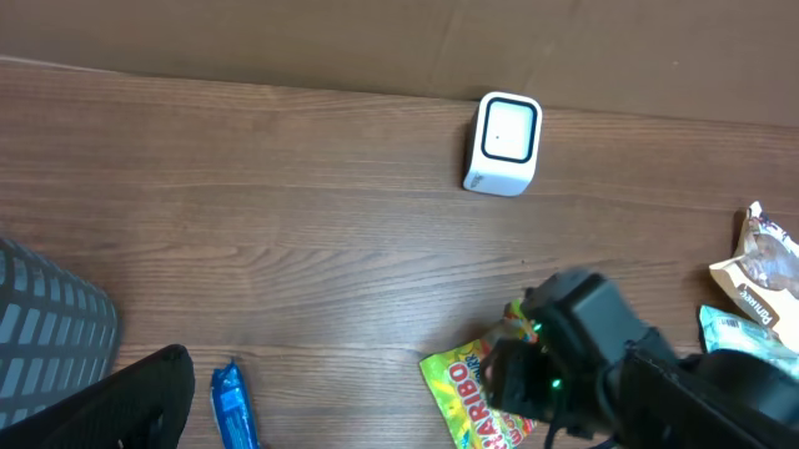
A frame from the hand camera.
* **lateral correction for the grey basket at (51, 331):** left
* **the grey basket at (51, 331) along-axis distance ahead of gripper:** 18.1cm
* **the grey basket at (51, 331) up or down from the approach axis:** down
